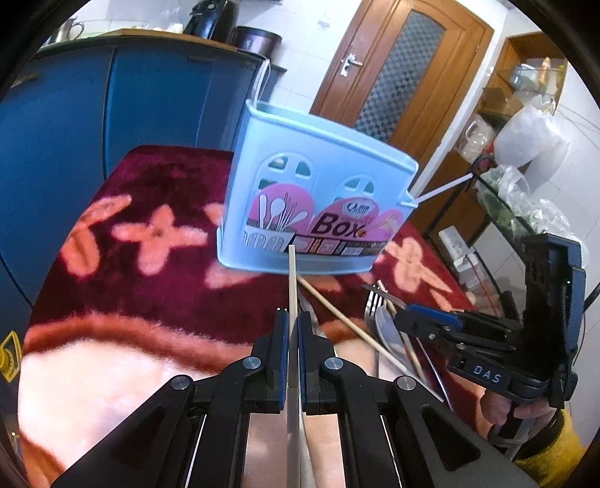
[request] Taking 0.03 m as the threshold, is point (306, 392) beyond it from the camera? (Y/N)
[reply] Y
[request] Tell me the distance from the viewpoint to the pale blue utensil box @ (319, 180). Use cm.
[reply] Roughly 16.5 cm from the viewpoint.
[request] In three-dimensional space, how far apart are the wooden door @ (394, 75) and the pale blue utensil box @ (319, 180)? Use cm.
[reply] Around 149.0 cm.
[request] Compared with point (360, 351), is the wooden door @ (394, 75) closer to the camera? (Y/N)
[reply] N
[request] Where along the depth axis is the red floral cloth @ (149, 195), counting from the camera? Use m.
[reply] Roughly 0.240 m.
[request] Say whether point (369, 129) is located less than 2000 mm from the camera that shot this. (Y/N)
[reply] Y
